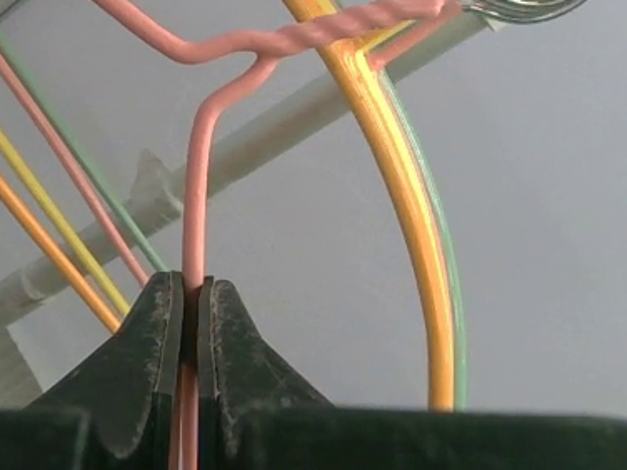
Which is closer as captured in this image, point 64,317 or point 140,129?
point 140,129

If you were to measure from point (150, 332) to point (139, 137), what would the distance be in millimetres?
599

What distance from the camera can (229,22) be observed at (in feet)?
2.085

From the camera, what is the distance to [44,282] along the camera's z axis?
36.1 cm

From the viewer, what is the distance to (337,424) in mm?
35

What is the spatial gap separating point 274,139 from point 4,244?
511 mm

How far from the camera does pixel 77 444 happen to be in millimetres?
36

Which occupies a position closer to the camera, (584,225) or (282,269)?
(584,225)

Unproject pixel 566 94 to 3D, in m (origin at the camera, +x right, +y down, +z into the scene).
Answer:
(0.199, -0.114, 0.614)

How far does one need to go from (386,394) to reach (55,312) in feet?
1.124

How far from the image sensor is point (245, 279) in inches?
26.97

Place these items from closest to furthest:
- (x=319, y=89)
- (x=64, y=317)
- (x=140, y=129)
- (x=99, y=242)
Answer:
(x=319, y=89) < (x=99, y=242) < (x=140, y=129) < (x=64, y=317)

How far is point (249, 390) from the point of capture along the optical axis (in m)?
0.086

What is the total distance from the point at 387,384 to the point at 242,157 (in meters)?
0.413

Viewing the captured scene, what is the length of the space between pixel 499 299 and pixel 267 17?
31.5 centimetres

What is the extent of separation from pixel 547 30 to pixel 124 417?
599mm

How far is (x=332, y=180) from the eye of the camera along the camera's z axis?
654 mm

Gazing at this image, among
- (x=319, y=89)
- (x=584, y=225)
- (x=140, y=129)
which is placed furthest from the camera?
(x=140, y=129)

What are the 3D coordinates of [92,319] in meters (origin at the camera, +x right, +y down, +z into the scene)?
(-0.229, 0.088, 0.724)

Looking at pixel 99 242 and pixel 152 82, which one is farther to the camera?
pixel 152 82

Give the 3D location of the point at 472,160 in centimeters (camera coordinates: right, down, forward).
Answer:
(13.0, -6.3, 63.4)

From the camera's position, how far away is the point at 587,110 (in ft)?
2.014

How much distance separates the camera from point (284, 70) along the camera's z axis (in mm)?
639
